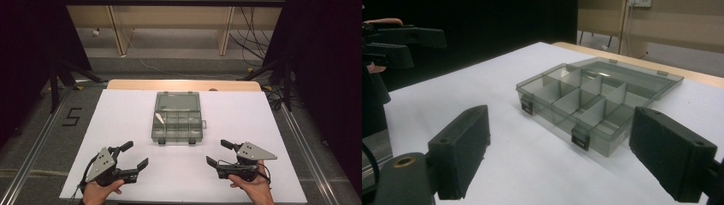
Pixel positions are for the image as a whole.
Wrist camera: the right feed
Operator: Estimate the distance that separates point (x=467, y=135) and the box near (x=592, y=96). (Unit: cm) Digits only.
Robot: 25.3
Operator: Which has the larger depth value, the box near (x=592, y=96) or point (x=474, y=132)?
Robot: box near (x=592, y=96)
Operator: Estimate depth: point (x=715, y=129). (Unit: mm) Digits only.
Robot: 266
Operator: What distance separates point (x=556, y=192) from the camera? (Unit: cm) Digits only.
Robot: 20.8
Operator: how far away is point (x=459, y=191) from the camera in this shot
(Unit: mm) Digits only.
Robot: 61
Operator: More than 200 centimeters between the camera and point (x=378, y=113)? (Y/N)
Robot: N
